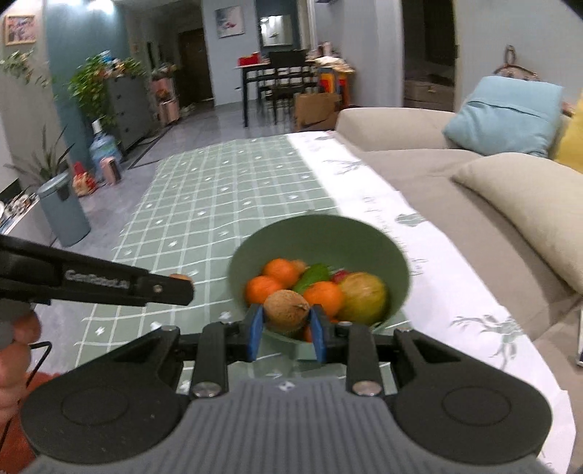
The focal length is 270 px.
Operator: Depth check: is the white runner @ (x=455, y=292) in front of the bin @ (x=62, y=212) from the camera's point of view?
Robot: Yes.
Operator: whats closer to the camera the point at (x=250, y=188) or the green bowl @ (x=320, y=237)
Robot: Pretty sure it's the green bowl @ (x=320, y=237).
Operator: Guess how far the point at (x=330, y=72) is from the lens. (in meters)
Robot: 2.345 meters.
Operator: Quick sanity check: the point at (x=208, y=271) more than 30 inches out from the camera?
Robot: No.
